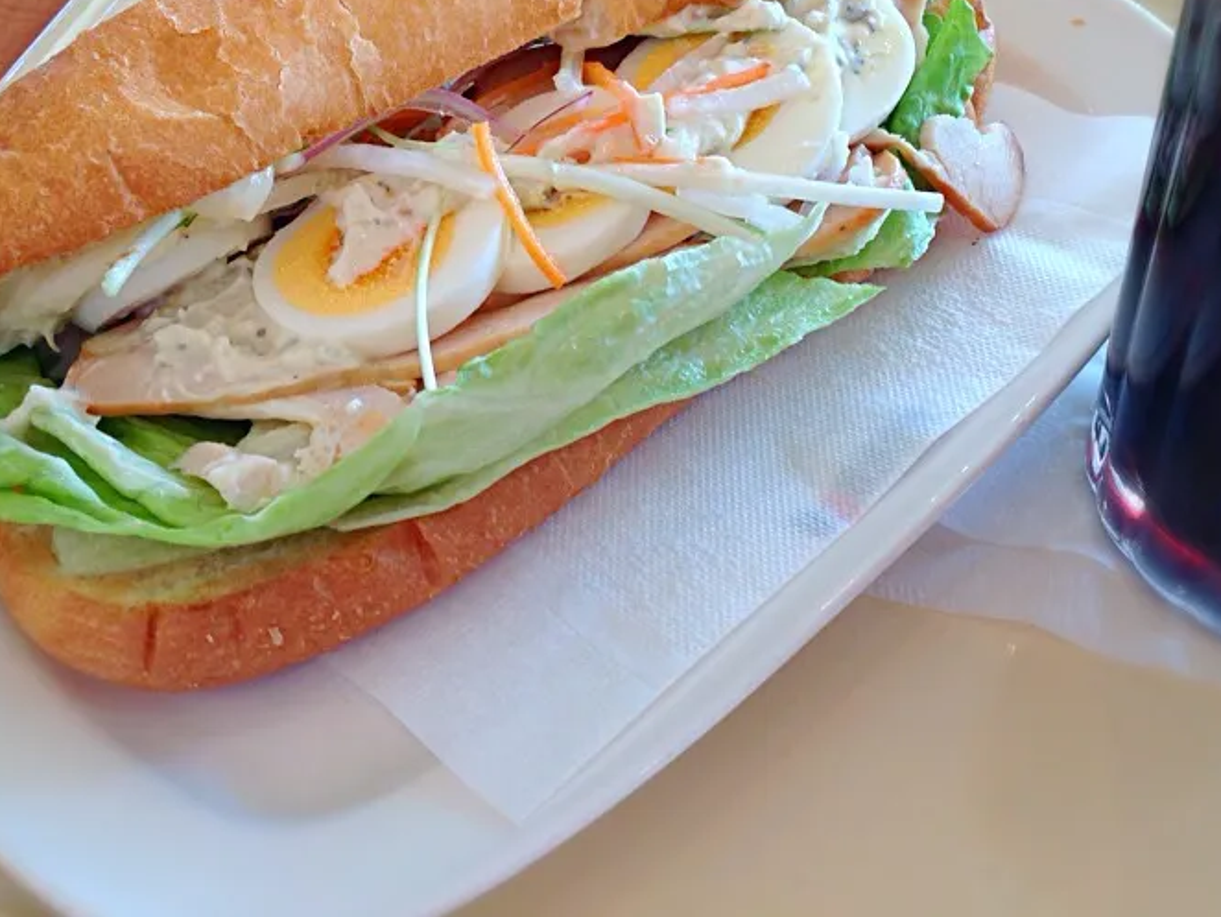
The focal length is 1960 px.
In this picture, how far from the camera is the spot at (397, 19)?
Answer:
That's 313 mm.
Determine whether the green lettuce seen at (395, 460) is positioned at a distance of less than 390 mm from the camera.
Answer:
yes
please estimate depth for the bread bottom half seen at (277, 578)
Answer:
Roughly 283 mm from the viewpoint.
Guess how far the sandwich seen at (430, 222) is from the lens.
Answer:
Maybe 306 mm.
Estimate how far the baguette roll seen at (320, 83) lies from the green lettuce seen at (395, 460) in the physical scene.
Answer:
~64 mm
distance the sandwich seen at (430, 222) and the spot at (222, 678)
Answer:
Around 76 mm.
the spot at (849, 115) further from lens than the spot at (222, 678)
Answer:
yes
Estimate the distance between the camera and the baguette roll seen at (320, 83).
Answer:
Depth: 305 mm.
